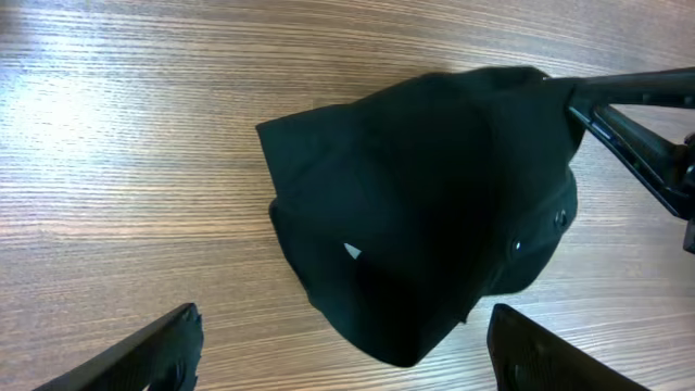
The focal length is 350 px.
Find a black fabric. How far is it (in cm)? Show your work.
Position in the image: (375, 148)
Endpoints: (288, 259), (572, 174)
Apparent span = sqrt((572 - 288)**2 + (259 - 174)**2) = 296 px
True span ~ 19.2 cm
Depth = focal length * true span / apparent span = 350 * 19.2 / 296 = 22.7 cm
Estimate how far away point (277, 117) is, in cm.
24.1
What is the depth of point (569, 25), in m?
0.297
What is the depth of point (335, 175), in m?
0.252
